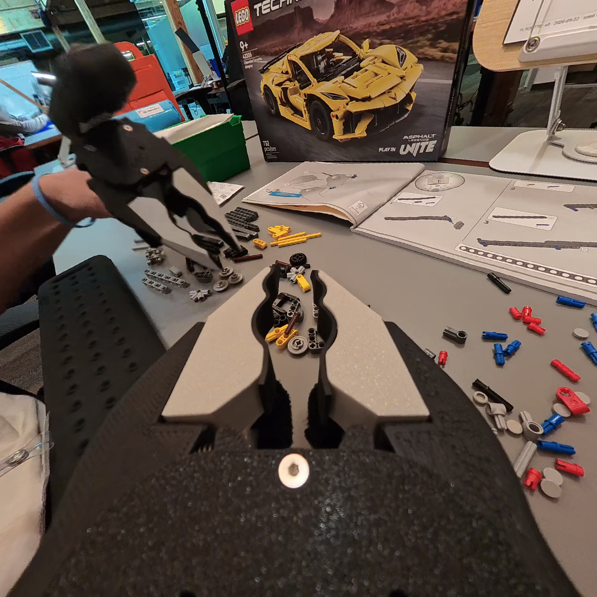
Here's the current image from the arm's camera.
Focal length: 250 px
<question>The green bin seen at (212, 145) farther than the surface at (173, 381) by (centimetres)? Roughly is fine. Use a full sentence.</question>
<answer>Measured from the camera, the green bin seen at (212, 145) sits behind the surface at (173, 381) by 45 centimetres.</answer>
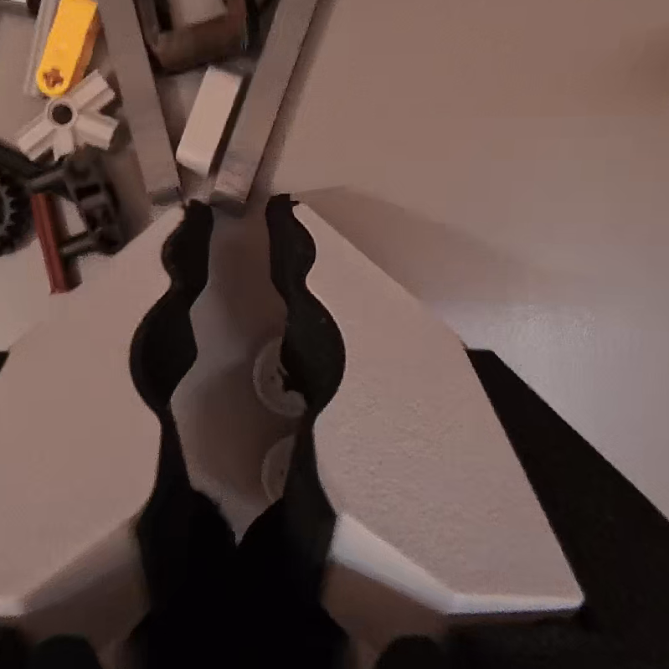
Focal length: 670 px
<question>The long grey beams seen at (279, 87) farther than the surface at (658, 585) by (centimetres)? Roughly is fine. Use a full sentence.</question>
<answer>Measured from the camera, the long grey beams seen at (279, 87) sits behind the surface at (658, 585) by 7 centimetres.</answer>
